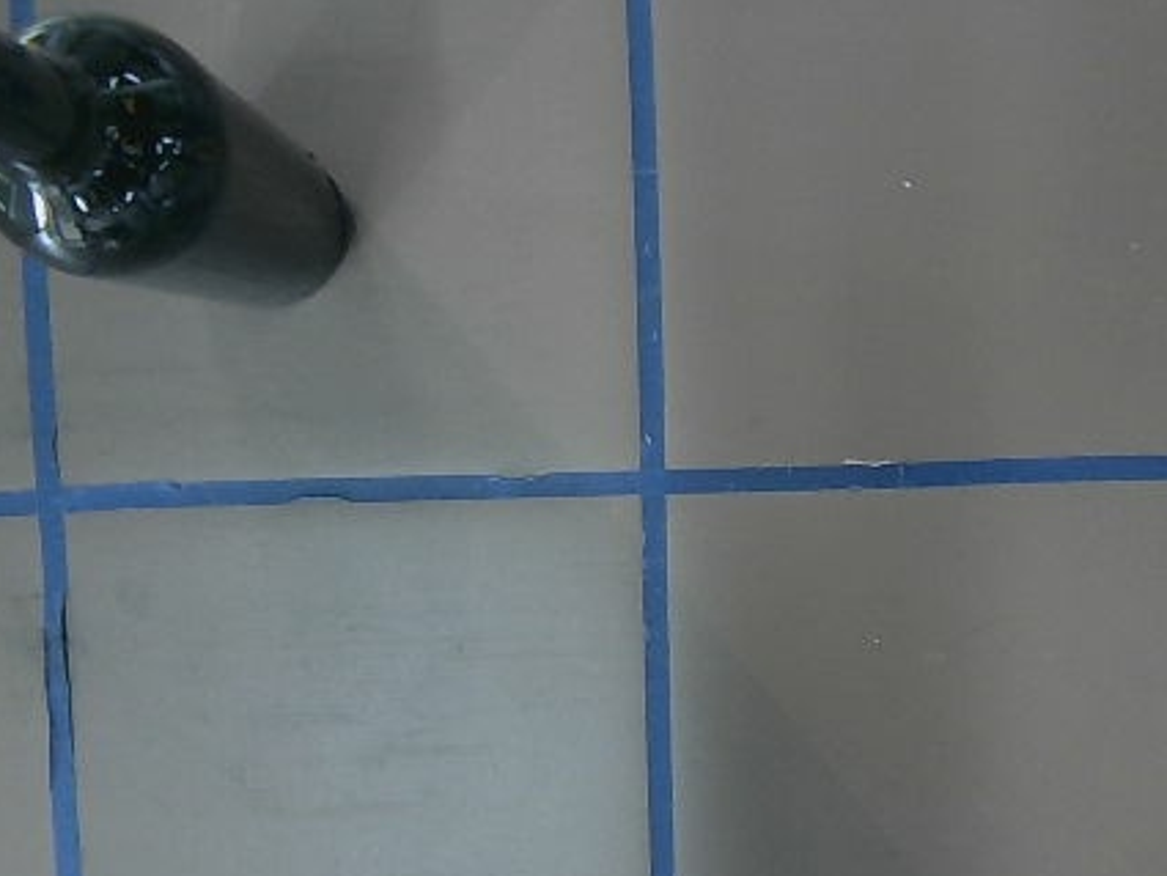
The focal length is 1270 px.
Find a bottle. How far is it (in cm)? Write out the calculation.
Position in the image: (108, 155)
Endpoints: (1, 227), (161, 36)
Span in the image = √((161 − 1)² + (227 − 36)²) = 249 px
True span ≈ 6.6 cm
Depth = focal length × true span / span in the image = 1270 × 6.6 / 249 = 33.7 cm
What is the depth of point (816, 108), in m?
0.493
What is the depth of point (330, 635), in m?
0.506
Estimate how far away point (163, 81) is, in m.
0.335
